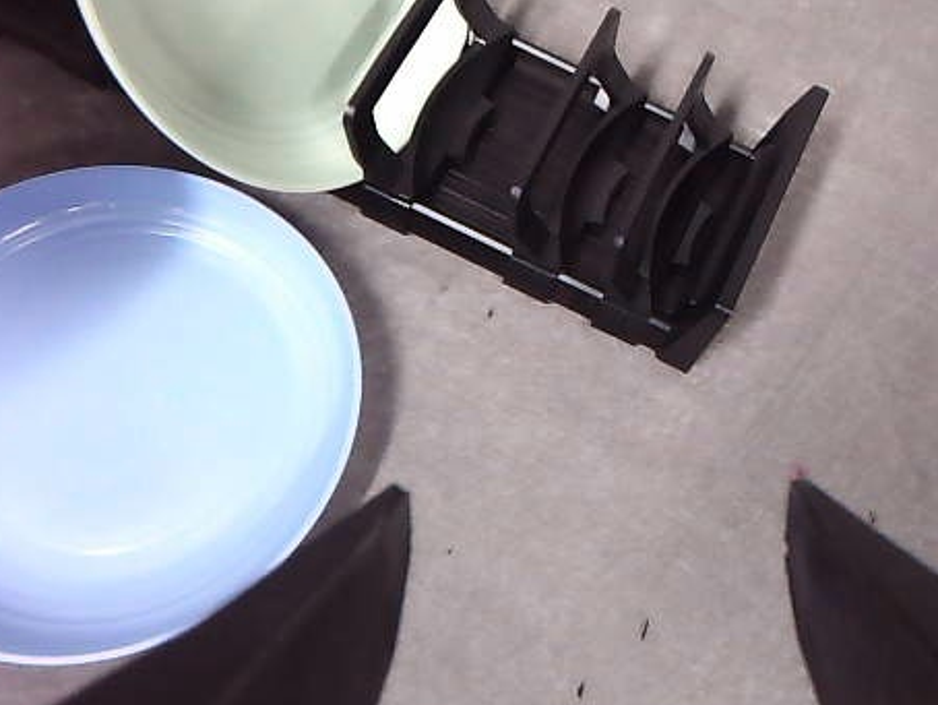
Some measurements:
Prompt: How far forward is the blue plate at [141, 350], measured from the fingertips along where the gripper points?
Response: Still 10.0 inches.

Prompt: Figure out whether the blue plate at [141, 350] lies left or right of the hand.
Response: Left, that's it.

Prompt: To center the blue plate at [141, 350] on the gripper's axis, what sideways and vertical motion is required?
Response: The gripper should go 7.6 inches left and 3.7 inches down.

